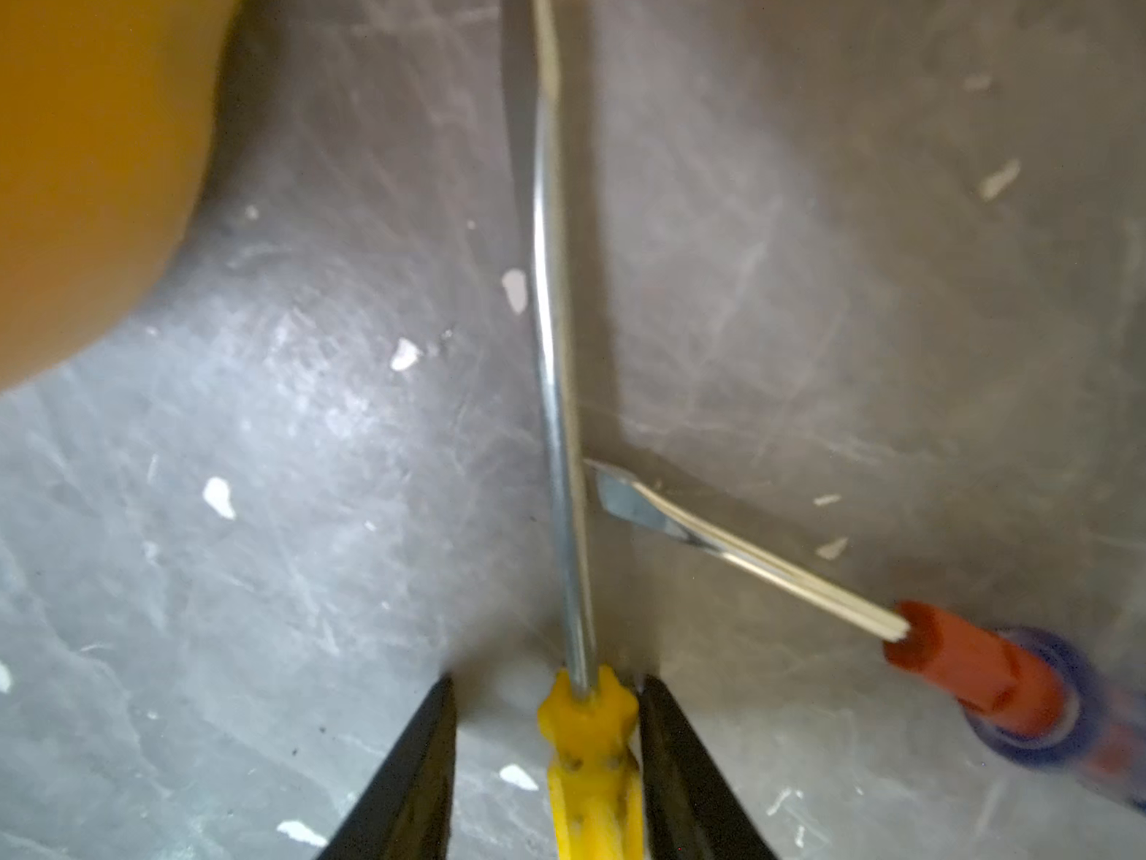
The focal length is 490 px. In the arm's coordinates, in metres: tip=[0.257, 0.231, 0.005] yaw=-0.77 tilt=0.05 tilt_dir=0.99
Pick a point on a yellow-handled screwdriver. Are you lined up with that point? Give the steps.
Yellow-handled screwdriver: pixel (590, 758)
Going straight down, the gripper lands at: (531, 703)
Offset right in the image: about 0.009 m
Offset up in the image: about 0.002 m
Image right, in the arm's axes = (cos(yaw), sin(yaw)) = (cos(-0.77), sin(-0.77)) = (0.718, -0.696)
Image up, in the arm's axes = (-sin(yaw), cos(yaw)) = (0.696, 0.718)
Move = offset right * image right + offset up * image up = 0.009 * (0.718, -0.696) + 0.002 * (0.696, 0.718) = (0.008, -0.005) m
Goal = tip + move = (0.257, 0.231) + (0.008, -0.005) = (0.265, 0.226) m
Distance to move = sqrt(0.008^2 + (-0.005)^2) = 0.009 m
Lined up (within 0.02 m)? 0.009 < 0.02, so yes
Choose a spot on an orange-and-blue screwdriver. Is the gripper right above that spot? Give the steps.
Orange-and-blue screwdriver: pixel (976, 666)
Going straight down, the gripper lands at: (531, 703)
Offset right in the image: about 0.066 m
Offset up in the image: about 0.024 m
Image right, in the arm's axes = (cos(yaw), sin(yaw)) = (cos(-0.77), sin(-0.77)) = (0.718, -0.696)
Image up, in the arm's axes = (-sin(yaw), cos(yaw)) = (0.696, 0.718)
Move = offset right * image right + offset up * image up = 0.066 * (0.718, -0.696) + 0.024 * (0.696, 0.718) = (0.064, -0.029) m
Goal = tip + move = (0.257, 0.231) + (0.064, -0.029) = (0.321, 0.202) m
Distance to move = sqrt(0.064^2 + (-0.029)^2) = 0.070 m
Lined up (within 0.02 m)? 0.070 >= 0.02, so no
